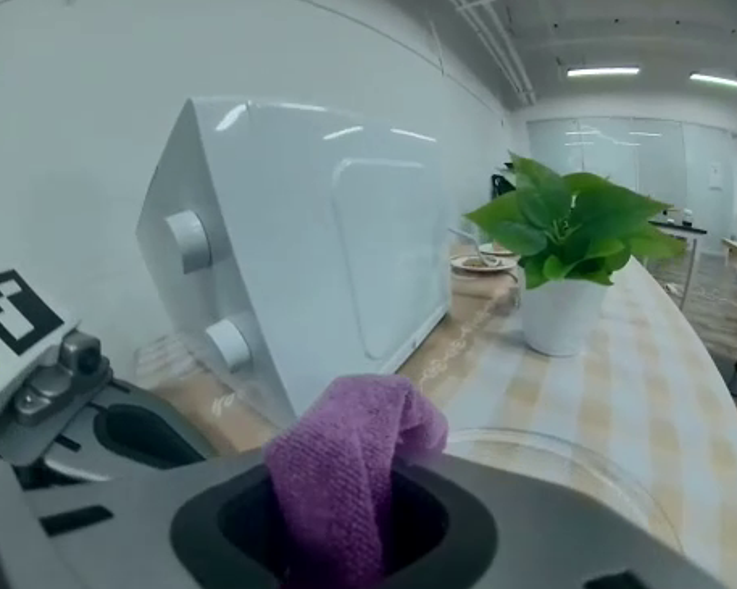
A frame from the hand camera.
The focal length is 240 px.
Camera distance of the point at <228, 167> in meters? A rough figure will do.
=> about 0.10 m
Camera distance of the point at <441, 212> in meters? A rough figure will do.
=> about 0.30 m
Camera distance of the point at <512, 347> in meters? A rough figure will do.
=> about 0.28 m
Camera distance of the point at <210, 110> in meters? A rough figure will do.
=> about 0.09 m
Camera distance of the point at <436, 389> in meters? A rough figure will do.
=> about 0.23 m
